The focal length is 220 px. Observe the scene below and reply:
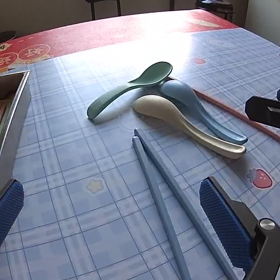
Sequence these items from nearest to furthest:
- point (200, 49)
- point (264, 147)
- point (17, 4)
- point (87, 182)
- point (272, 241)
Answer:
point (272, 241) → point (87, 182) → point (264, 147) → point (200, 49) → point (17, 4)

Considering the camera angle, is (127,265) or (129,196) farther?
(129,196)

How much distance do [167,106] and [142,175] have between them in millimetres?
88

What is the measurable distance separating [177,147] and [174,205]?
0.067 metres

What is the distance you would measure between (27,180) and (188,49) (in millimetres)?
374

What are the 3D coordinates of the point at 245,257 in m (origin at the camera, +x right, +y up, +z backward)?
(0.040, -0.044, -0.066)

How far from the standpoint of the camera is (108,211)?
0.175m

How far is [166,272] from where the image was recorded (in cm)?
14.1

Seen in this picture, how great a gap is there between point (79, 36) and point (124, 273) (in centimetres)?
47.4

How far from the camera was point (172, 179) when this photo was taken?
0.194 m

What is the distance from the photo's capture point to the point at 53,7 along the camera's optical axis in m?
1.004

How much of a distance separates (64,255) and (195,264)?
0.099 metres

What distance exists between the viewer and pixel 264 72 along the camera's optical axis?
356mm

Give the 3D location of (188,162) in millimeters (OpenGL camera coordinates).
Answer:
(48, -23, -213)

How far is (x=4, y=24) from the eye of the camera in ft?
3.006

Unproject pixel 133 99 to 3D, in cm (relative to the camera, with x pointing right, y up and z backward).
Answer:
(-0.8, 5.3, -28.2)

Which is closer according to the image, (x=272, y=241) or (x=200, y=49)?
(x=272, y=241)

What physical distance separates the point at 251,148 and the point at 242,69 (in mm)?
199

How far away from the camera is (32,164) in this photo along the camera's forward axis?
20.2cm

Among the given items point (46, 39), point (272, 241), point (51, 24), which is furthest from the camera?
point (51, 24)

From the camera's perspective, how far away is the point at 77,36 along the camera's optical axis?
0.449m

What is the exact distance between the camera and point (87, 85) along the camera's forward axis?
0.303 metres

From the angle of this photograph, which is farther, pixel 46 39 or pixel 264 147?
pixel 46 39
